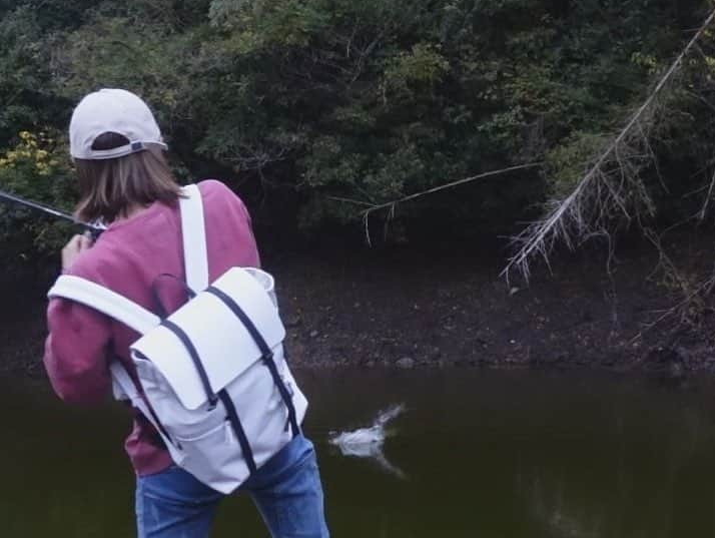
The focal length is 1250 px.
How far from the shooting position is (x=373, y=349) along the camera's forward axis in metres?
13.2

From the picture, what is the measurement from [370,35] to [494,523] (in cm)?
720

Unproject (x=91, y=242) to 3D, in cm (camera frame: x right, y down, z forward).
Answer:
(-65, -6, 306)

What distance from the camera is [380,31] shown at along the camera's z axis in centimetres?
1318

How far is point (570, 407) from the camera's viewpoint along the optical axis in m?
10.1

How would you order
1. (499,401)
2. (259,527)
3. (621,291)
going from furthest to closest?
(621,291) → (499,401) → (259,527)

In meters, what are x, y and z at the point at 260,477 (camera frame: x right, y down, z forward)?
(-0.23, 0.51, 3.03)

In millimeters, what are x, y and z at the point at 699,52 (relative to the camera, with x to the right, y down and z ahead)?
(3036, -1920, 11043)

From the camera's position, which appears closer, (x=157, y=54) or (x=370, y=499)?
(x=370, y=499)

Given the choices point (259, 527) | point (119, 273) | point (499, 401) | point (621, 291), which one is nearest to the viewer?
point (119, 273)

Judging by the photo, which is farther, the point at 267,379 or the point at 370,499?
the point at 370,499

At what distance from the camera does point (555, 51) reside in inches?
496

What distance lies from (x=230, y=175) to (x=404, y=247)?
85.3 inches

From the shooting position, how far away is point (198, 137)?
13893mm

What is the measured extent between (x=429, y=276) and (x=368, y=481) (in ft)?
19.7

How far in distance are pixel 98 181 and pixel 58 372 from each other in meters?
0.47

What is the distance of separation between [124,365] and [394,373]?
964 centimetres

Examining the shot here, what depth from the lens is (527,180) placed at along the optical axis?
13.1 m

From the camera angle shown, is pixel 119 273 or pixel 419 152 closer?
pixel 119 273

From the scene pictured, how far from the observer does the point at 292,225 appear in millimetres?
15019

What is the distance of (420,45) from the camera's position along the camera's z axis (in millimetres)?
12795

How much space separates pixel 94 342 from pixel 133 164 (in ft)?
1.47

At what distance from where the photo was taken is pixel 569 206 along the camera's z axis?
34.3ft
